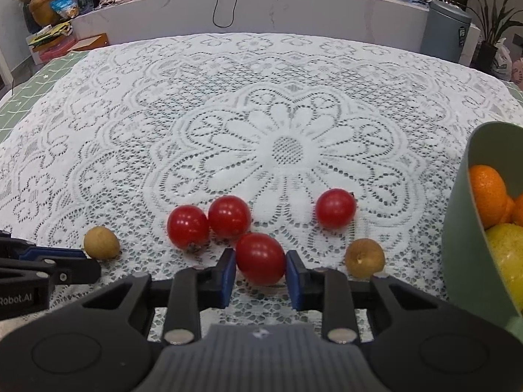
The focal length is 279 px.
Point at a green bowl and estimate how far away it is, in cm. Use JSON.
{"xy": [463, 223], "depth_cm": 12.3}
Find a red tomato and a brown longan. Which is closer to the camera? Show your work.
Red tomato: pixel (261, 258), depth ≈ 13.8 cm
Brown longan: pixel (363, 258), depth ≈ 16.3 cm
Comparison: 13.8 < 16.3
Answer: red tomato
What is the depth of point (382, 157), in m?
0.246
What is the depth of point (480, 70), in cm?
131.6
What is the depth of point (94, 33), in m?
1.518
